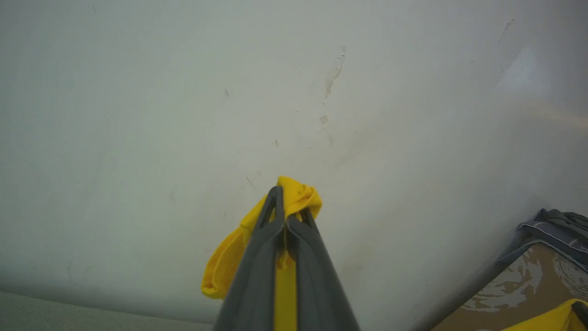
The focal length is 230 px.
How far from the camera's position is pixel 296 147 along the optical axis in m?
0.449

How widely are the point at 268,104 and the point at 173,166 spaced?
0.203 metres

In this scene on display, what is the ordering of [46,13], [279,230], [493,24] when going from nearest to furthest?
[279,230]
[46,13]
[493,24]

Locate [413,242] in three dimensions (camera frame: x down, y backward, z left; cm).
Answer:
(23.8, -64.8, -34.8)

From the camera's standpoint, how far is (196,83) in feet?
1.205

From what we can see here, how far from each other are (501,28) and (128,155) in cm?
82.1

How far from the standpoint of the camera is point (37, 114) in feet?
1.073

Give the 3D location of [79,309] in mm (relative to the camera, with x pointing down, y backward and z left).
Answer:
(262, -376, 372)

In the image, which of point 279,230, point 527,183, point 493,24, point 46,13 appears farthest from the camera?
point 527,183

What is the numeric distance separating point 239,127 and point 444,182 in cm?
53.8

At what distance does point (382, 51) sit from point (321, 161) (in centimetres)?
24.3

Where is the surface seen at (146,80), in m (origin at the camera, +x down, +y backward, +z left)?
(-0.122, -0.348, 0.225)

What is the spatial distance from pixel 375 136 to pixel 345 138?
7.3cm

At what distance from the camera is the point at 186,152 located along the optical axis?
0.402 metres

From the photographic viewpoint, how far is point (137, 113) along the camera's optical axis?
1.186ft

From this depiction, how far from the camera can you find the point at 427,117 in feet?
1.668

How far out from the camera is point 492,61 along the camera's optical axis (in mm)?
513

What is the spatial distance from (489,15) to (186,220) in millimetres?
786

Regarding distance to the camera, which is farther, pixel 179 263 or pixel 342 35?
pixel 179 263

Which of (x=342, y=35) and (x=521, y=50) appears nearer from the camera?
(x=342, y=35)

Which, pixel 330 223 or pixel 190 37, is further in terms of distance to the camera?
pixel 330 223

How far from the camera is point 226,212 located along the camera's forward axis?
467mm

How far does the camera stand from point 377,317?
0.757m
